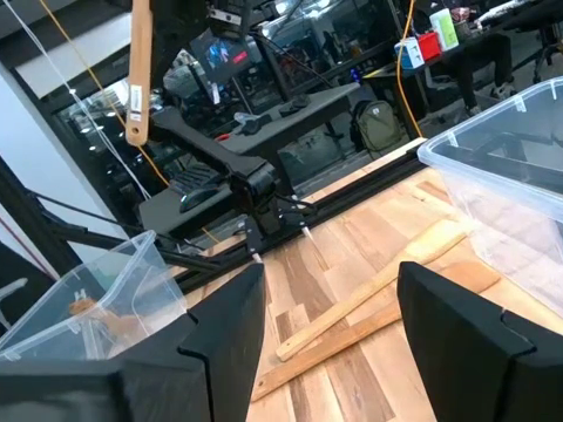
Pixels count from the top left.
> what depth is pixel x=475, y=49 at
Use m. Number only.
2.78
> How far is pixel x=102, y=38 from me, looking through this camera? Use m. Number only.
3.64
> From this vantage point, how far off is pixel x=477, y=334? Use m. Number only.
0.07
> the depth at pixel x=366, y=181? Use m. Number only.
0.80
